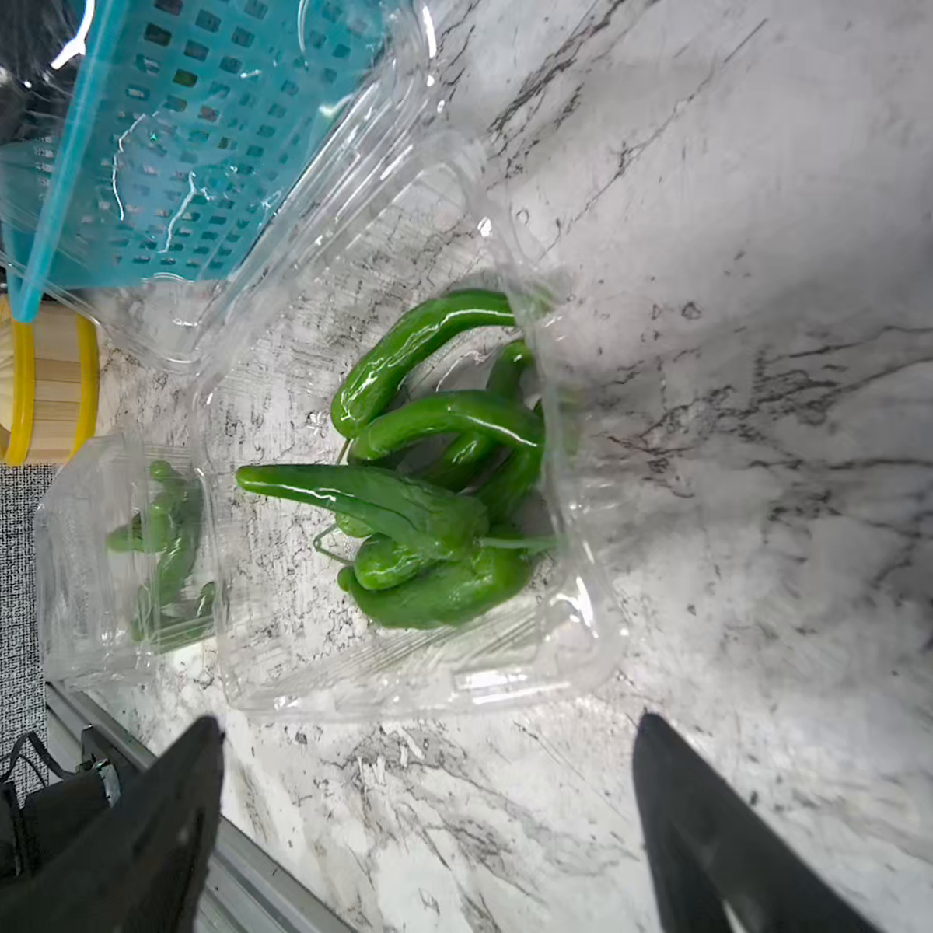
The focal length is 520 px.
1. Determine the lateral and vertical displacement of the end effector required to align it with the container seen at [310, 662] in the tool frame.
Left 6.2 cm, down 12.2 cm.
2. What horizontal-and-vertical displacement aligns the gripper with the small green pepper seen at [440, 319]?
Right 0.3 cm, up 4.5 cm.
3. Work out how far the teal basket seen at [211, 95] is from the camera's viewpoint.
20.4 cm.
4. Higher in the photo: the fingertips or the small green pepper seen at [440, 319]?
The small green pepper seen at [440, 319].
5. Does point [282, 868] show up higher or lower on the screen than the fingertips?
Lower.
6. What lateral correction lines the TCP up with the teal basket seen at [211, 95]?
Left 8.6 cm.
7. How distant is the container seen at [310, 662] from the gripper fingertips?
19.0 cm.
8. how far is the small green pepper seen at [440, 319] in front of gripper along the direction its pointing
12.2 cm.
